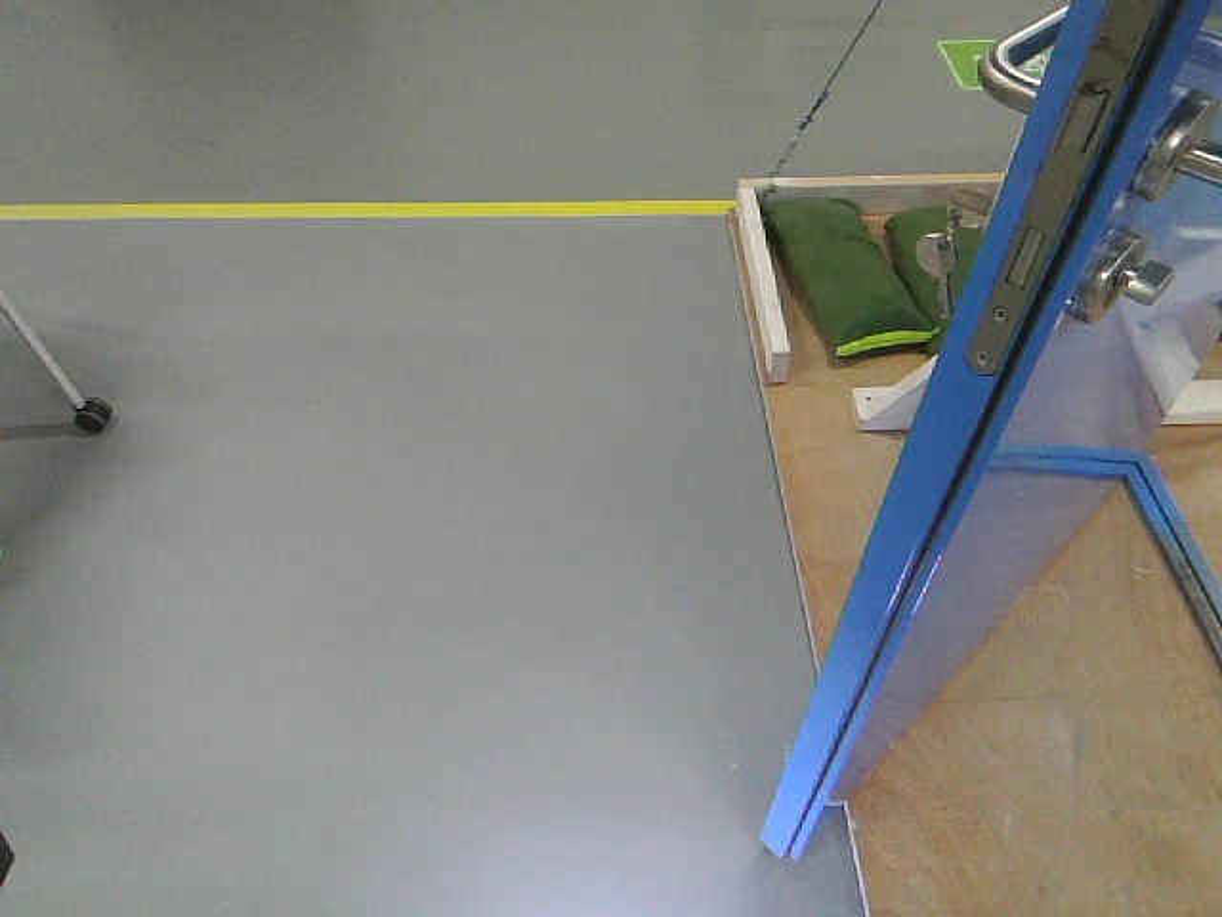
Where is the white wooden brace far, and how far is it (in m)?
(1186, 394), 1.675 m
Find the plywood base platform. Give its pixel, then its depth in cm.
(1072, 761), 129.3 cm
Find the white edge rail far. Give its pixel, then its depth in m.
(898, 193), 2.063 m
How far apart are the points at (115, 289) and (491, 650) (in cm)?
125.0
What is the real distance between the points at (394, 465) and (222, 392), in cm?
40.3
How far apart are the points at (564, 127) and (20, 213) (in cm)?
126.9
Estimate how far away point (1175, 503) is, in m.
1.552
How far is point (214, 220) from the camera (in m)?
2.197
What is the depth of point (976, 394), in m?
0.560
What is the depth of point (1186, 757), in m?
1.266
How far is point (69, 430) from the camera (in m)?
1.733
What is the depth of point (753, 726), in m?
1.349
